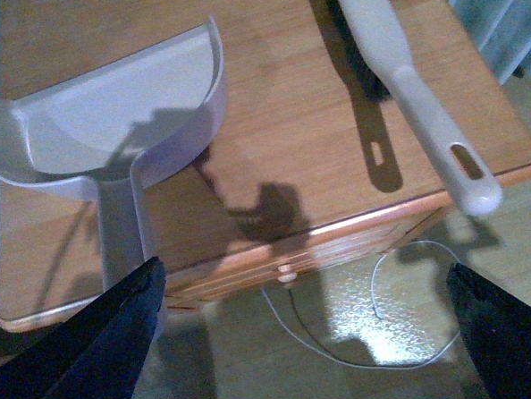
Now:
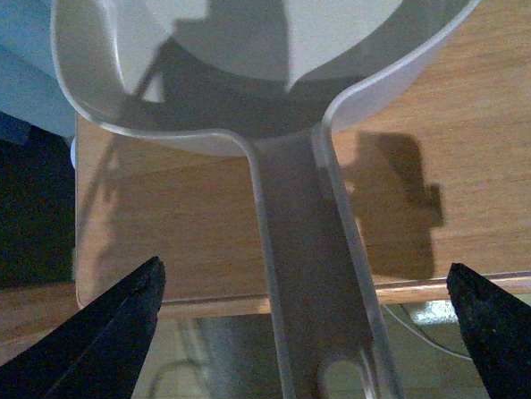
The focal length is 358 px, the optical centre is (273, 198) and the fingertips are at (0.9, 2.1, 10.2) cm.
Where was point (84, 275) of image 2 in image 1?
[4, 296]
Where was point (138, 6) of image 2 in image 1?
[42, 117]
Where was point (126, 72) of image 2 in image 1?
[35, 158]
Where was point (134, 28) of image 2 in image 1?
[40, 130]
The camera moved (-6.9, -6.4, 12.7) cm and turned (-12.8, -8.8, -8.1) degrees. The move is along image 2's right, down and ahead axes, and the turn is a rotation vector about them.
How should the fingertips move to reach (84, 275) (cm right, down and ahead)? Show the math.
Same point in image 1: (4, 296)
Lens distortion: small
With the camera's turn undone = (4, 296) rotated by (12.8, 8.8, 8.1) degrees = (82, 178)
Shift in y = 178 - 275 = -97 px
Pixels from centre = 178 - 198 = -20 px
Depth = (focal length * move down - pixels from centre * move ahead) / shift = (358 * (-6.4) - (-20) * 12.7) / (-97) = (-2291.2 - (-254)) / (-97) = -2037.2 / (-97) = 21.0 cm
Right of the camera = (x - centre x) * depth / focal length = (84 - 273) * 21.0 / 358 = -11.1 cm
Down from the camera = (y - centre y) * depth / focal length = (275 - 198) * 21.0 / 358 = 4.5 cm
From the fingertips = (right, down, depth) - fingertips = (-11.1, 4.5, 21.0) - (0.9, 2.1, 10.2) = (-12.0, 2.4, 10.8) cm
Is that point where the fingertips would close? no
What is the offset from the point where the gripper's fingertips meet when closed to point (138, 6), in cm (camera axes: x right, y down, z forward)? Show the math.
Same point in image 1: (42, 117)
Lens distortion: small
With the camera's turn undone = (42, 117) rotated by (12.8, 8.8, 8.1) degrees = (116, 9)
Shift in x = 116 - 138 = -22 px
Pixels from centre = 116 - 273 = -157 px
Depth = (focal length * move right - pixels from centre * move ahead) / shift = (358 * (-6.9) - (-157) * 12.7) / (-22) = (-2470.2 - (-1993.9)) / (-22) = -476.3 / (-22) = 21.7 cm
Right of the camera ~ -8.4 cm
Down from the camera ~ -11.7 cm
From the fingertips = (right, down, depth) - fingertips = (-8.4, -11.7, 21.7) - (0.9, 2.1, 10.2) = (-9.3, -13.8, 11.5) cm
Is that point where the fingertips would close? no
